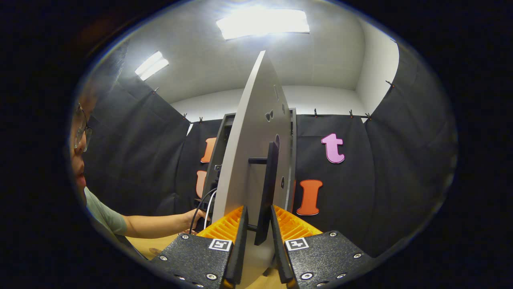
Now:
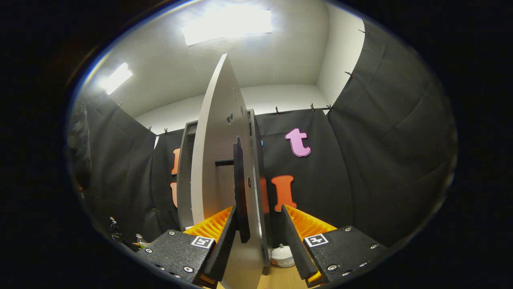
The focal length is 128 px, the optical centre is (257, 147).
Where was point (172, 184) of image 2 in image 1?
[199, 172]
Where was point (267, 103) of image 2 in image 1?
[305, 104]
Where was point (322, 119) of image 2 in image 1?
[360, 127]
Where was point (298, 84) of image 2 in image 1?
[337, 88]
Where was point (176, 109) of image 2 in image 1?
[212, 100]
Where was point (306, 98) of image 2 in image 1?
[344, 103]
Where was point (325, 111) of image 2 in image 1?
[363, 120]
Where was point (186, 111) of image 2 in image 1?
[223, 103]
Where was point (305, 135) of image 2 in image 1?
[341, 141]
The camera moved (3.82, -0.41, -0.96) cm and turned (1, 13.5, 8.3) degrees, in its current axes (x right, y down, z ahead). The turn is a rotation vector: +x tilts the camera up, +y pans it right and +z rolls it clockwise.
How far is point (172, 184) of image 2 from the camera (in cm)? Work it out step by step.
Same point in image 1: (199, 172)
Lens distortion: too large to triangulate
Depth ≈ 98.8 cm
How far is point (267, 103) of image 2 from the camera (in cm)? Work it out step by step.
Same point in image 1: (305, 104)
Lens distortion: too large to triangulate
Depth ≈ 207.4 cm
